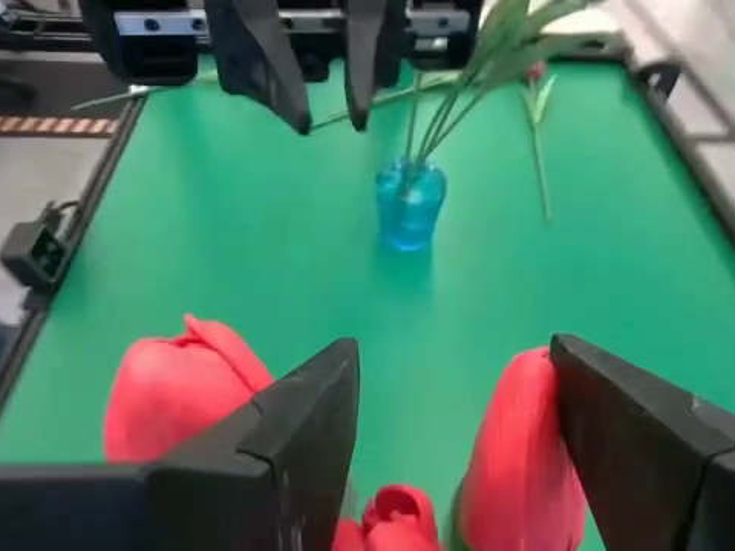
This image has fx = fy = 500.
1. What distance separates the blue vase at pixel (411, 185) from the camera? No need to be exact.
19 inches
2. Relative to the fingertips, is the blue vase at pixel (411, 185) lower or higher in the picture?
higher
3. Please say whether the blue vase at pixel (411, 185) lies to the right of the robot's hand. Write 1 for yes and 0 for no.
0
